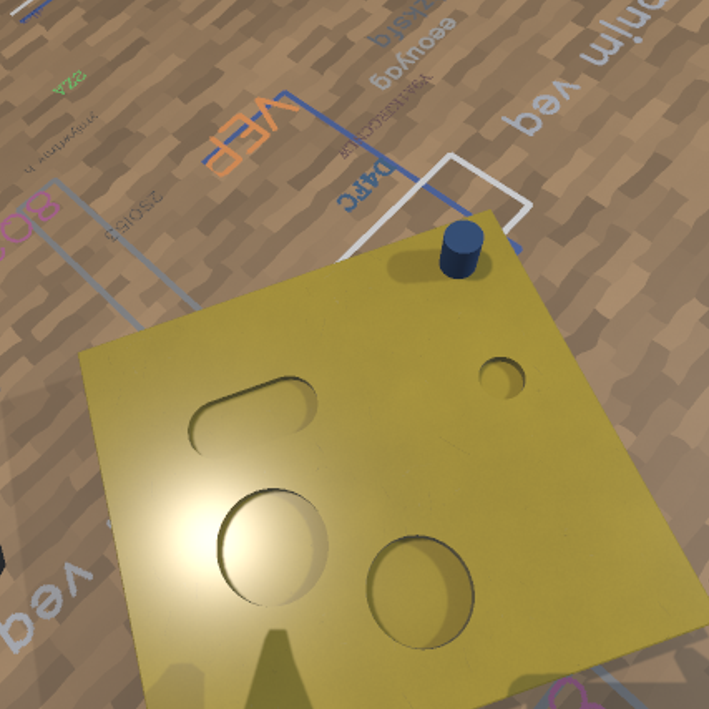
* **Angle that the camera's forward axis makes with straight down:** 22°
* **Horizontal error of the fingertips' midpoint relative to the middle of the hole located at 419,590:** 1.5 cm
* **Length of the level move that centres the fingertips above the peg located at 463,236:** 11.6 cm
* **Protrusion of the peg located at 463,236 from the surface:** 1.8 cm
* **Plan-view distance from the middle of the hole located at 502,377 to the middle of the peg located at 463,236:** 4.6 cm
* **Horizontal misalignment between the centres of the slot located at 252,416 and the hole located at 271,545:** 4.3 cm
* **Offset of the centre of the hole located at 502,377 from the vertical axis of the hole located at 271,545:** 9.3 cm
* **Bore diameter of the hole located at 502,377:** 1.5 cm
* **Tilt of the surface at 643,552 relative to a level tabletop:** 0°
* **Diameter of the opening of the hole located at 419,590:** 3.2 cm
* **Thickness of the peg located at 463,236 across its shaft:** 1.3 cm
